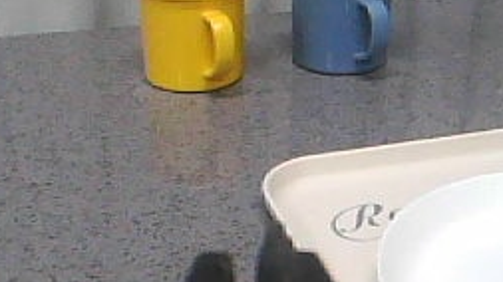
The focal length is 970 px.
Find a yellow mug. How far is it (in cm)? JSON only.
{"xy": [191, 2], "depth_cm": 61.8}
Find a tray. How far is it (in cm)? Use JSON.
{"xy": [333, 201], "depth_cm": 50.2}
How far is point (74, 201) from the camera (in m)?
0.51
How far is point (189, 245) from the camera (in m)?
0.47
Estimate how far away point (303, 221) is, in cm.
48.3
